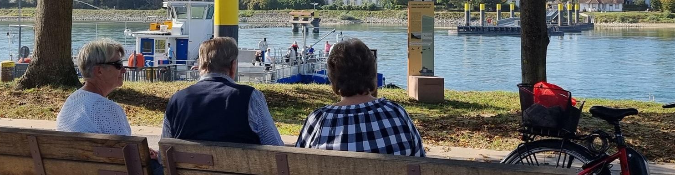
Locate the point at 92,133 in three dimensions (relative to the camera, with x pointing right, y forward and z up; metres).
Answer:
(-0.95, 3.43, -0.18)

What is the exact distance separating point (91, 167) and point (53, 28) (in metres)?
8.92

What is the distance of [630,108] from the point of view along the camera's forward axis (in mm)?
4121

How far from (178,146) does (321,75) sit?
25.7m

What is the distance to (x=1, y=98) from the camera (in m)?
11.2

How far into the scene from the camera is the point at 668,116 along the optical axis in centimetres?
1060

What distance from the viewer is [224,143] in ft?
10.6

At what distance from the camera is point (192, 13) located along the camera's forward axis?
28.1 metres

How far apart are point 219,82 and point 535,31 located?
6.49 metres

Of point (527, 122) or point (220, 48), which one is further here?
point (527, 122)

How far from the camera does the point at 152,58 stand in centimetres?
2832

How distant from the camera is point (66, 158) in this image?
11.4ft

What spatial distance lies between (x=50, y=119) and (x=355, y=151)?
24.0 ft

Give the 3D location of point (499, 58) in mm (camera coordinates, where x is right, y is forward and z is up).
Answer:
(9238, 51782, 1681)

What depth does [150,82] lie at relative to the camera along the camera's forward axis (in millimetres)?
15698

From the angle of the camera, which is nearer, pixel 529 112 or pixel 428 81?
pixel 529 112

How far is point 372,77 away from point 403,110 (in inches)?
6.7

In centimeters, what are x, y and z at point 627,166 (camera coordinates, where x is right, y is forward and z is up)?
(131, 417, -36)

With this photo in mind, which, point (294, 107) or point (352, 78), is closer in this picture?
point (352, 78)

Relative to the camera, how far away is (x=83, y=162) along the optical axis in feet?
11.4

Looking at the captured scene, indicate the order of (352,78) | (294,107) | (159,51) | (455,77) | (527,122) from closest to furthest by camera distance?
(352,78), (527,122), (294,107), (159,51), (455,77)

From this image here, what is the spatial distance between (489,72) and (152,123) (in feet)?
107

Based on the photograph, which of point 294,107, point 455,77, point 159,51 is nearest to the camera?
point 294,107
